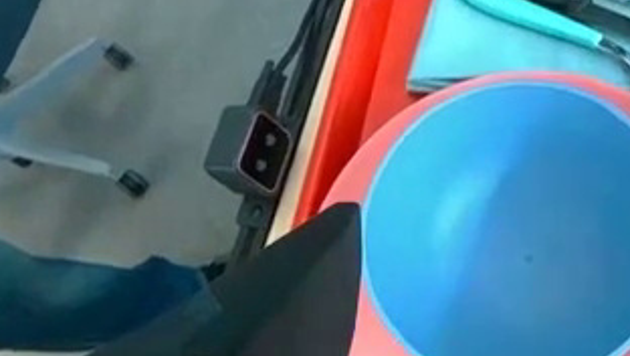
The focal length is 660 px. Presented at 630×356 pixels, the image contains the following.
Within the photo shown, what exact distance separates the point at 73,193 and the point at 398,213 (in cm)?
152.8

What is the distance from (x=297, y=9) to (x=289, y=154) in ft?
4.296

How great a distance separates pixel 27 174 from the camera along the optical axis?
72.29 inches

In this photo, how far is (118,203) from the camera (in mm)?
1678

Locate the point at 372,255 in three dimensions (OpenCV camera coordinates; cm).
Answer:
(2.9, 3.8, 32.7)

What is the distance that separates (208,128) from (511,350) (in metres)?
1.395

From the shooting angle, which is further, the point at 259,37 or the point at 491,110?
the point at 259,37

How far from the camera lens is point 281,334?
7.2cm

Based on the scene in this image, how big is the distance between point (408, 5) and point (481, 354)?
264mm

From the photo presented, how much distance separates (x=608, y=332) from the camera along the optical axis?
0.291m

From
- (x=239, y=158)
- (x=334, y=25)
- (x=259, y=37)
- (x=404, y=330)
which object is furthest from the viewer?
(x=259, y=37)

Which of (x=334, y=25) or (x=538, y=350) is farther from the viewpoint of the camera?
(x=334, y=25)

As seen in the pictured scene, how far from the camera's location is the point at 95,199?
1.712 meters

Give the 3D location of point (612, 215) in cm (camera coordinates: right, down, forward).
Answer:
(15.4, 2.1, 32.1)

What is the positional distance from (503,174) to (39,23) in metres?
1.994

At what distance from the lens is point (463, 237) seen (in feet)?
1.209

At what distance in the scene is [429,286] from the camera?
35.3cm

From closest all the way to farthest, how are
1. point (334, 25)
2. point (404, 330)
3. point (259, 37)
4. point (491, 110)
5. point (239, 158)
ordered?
1. point (404, 330)
2. point (491, 110)
3. point (239, 158)
4. point (334, 25)
5. point (259, 37)

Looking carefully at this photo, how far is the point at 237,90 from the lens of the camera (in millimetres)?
1671

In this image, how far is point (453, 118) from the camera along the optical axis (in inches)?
13.62

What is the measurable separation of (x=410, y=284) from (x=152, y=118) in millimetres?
1489

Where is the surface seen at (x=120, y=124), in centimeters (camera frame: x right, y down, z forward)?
(-48.0, -14.0, 178.1)
